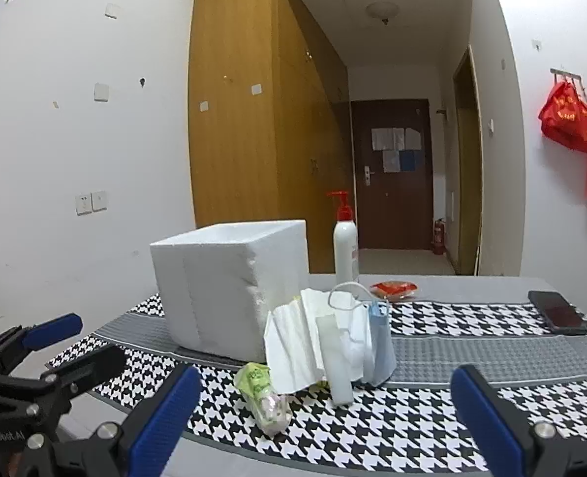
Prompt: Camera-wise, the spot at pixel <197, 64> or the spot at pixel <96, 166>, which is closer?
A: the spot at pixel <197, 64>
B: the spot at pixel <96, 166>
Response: B

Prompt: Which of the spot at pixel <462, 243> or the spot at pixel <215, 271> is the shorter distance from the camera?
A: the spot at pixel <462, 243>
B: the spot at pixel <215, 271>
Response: B

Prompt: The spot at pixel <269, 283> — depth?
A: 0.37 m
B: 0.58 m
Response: A

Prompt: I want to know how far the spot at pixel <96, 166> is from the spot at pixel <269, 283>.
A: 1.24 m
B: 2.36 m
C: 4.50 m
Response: A

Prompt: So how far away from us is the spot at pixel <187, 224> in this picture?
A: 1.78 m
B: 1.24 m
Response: A

